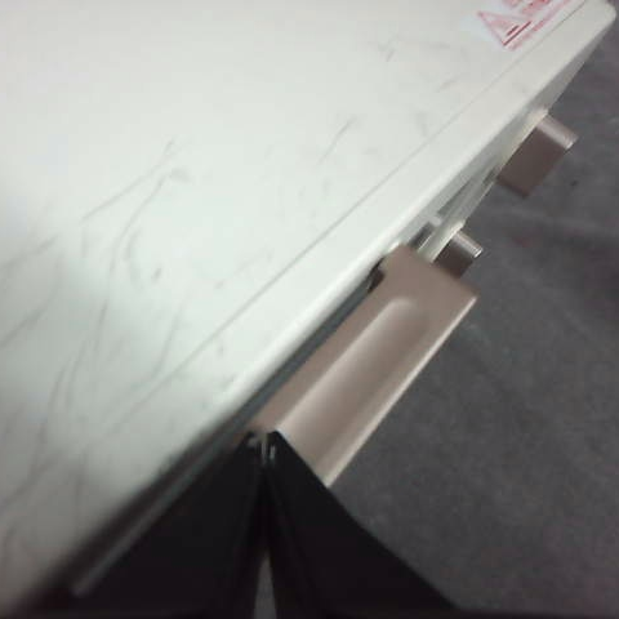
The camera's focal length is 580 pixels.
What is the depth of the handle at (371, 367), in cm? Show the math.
True span: about 2.2 cm
Edges: (332, 336), (403, 392)
Span in the image = sqrt((403 - 332)^2 + (392 - 336)^2) = 90 px
Distance = focal length * true span / span in the image = 580 * 2.2 / 90 = 14.2 cm
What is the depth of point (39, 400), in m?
0.115
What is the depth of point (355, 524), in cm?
8.4
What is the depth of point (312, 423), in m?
0.136
